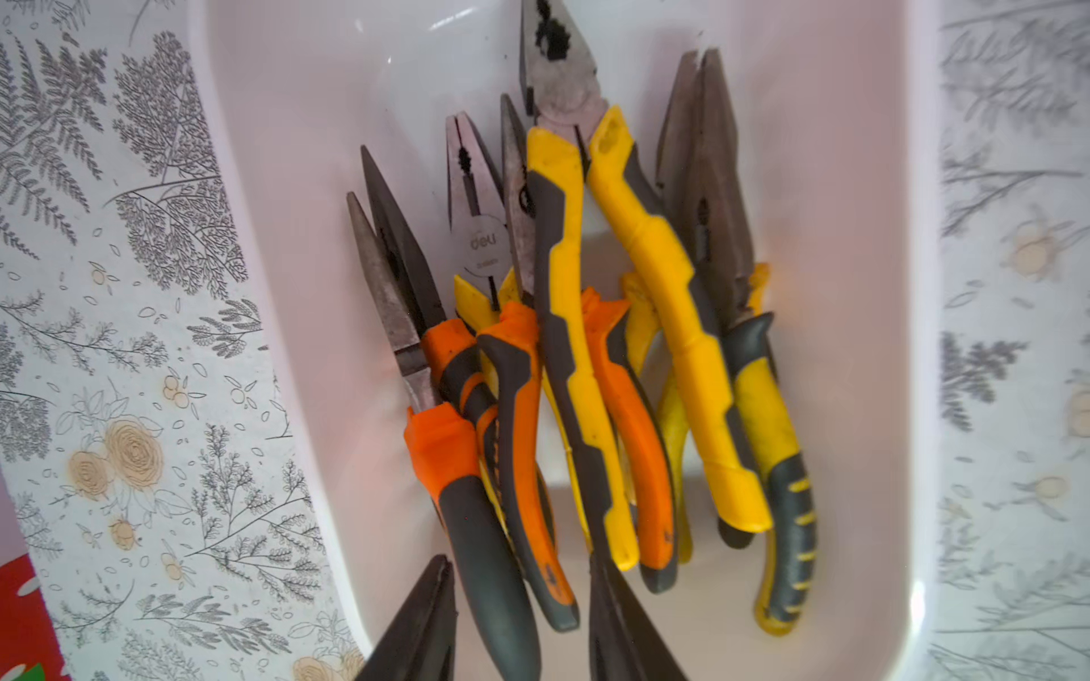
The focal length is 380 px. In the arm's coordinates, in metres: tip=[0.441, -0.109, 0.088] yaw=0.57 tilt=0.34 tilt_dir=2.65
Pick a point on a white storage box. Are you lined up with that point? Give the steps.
White storage box: at (319, 76)
Going straight down, the gripper lands at: (540, 532)
Error right in the image ≈ -0.076 m
Error up in the image ≈ 0.128 m
Image right, in the arm's axes = (cos(yaw), sin(yaw)) = (cos(0.57), sin(0.57)) = (0.842, 0.540)
Image up, in the arm's axes = (-sin(yaw), cos(yaw)) = (-0.540, 0.842)
Move = error right * image right + error up * image up = -0.076 * (0.842, 0.540) + 0.128 * (-0.540, 0.842) = (-0.133, 0.067) m
Goal = tip + move = (0.441, -0.109) + (-0.133, 0.067) = (0.308, -0.042) m
Distance to move = sqrt((-0.133)^2 + 0.067^2) = 0.149 m
Lined up (within 0.02 m)? 0.149 >= 0.02, so no
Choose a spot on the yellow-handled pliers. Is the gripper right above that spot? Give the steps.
Yellow-handled pliers: at (581, 143)
Going straight down, the gripper lands at: (540, 532)
Error right in the image ≈ 0.008 m
Error up in the image ≈ 0.105 m
Image right, in the arm's axes = (cos(yaw), sin(yaw)) = (cos(0.57), sin(0.57)) = (0.842, 0.540)
Image up, in the arm's axes = (-sin(yaw), cos(yaw)) = (-0.540, 0.842)
Move = error right * image right + error up * image up = 0.008 * (0.842, 0.540) + 0.105 * (-0.540, 0.842) = (-0.050, 0.093) m
Goal = tip + move = (0.441, -0.109) + (-0.050, 0.093) = (0.391, -0.016) m
Distance to move = sqrt((-0.050)^2 + 0.093^2) = 0.106 m
Lined up (within 0.02 m)? 0.106 >= 0.02, so no
